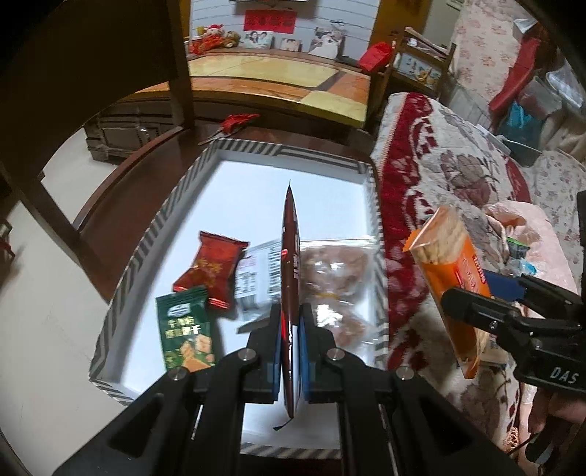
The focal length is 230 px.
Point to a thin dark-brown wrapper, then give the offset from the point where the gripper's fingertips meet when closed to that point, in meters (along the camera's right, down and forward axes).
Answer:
(290, 256), offset (0.001, -0.032, -0.005)

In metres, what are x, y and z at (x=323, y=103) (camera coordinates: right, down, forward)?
(0.083, -0.373, 0.472)

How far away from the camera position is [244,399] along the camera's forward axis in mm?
66

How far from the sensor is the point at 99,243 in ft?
0.704

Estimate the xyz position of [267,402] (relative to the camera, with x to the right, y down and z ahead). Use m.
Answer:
(-0.008, 0.053, 0.066)

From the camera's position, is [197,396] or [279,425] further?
[279,425]

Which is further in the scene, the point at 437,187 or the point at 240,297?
the point at 437,187

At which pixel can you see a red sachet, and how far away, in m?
(214, 271), 0.177 m

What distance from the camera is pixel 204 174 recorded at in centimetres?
27.9

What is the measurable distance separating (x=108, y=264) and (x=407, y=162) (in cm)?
55.9

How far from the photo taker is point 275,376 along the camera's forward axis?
0.238 feet

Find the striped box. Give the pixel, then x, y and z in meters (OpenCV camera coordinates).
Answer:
(205, 161), at (-0.114, -0.122, 0.272)

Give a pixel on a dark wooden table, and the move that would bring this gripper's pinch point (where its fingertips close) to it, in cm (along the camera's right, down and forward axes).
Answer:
[147,161], offset (-24.4, -19.0, 17.6)

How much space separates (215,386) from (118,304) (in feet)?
0.495

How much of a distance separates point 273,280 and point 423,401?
13.7 centimetres

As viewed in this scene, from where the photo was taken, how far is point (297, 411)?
0.490ft

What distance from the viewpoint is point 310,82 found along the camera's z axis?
0.587 m

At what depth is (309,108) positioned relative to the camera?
0.460 m

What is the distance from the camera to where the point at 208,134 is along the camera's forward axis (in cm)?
36.2

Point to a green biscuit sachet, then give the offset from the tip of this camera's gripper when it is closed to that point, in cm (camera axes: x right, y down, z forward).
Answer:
(185, 330), offset (-8.2, 2.7, 2.7)

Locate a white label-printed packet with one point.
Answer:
[256,275]

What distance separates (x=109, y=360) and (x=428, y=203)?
0.484m

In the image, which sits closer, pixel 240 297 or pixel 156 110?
pixel 240 297
